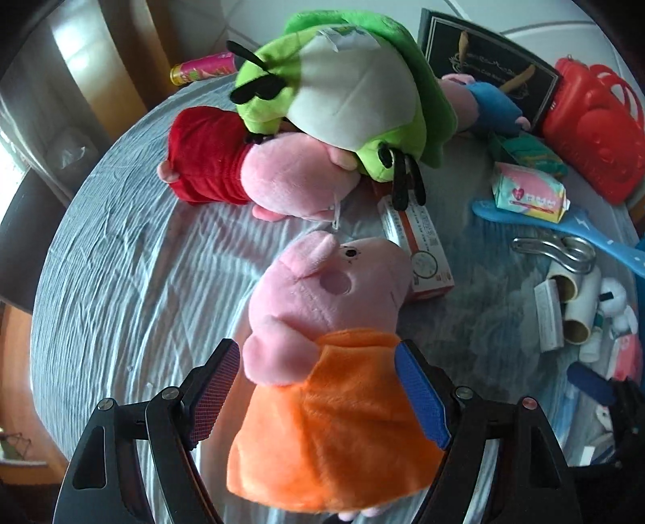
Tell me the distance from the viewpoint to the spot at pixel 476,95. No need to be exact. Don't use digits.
twenty-two centimetres
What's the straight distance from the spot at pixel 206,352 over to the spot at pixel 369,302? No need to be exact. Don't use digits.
fifteen centimetres
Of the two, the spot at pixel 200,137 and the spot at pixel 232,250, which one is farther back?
the spot at pixel 232,250
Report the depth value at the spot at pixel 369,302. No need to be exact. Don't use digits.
thirteen centimetres
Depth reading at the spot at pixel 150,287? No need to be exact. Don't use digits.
twenty-two centimetres
